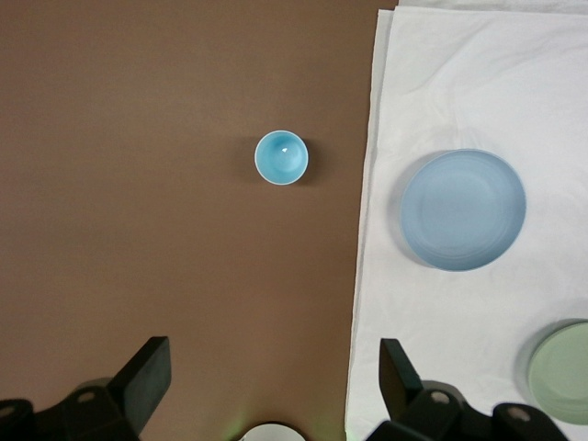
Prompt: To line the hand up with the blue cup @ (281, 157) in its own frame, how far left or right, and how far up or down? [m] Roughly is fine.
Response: left 0.02m / up 0.13m

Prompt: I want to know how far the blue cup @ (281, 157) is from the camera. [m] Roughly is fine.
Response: 0.58m

